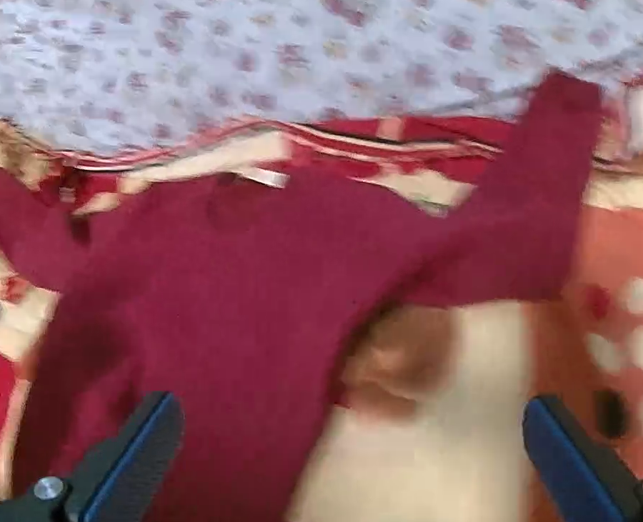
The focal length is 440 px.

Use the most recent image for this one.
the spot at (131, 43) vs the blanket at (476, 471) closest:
The blanket at (476, 471).
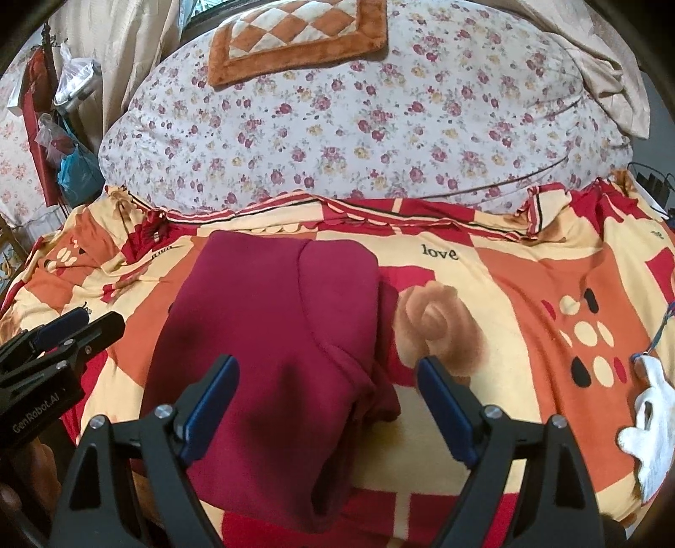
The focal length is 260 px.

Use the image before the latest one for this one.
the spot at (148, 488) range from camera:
91 mm.
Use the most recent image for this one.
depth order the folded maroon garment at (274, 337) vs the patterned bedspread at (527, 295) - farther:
The patterned bedspread.
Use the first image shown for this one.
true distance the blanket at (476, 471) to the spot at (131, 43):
685 mm.
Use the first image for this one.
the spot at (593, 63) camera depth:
369 mm.
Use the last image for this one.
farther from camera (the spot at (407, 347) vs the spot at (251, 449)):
The spot at (407, 347).
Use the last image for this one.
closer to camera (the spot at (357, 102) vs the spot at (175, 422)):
The spot at (175, 422).
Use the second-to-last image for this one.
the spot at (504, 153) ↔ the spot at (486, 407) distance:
269 mm.
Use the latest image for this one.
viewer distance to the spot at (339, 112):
399 mm.
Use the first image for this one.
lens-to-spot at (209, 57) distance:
519 mm.
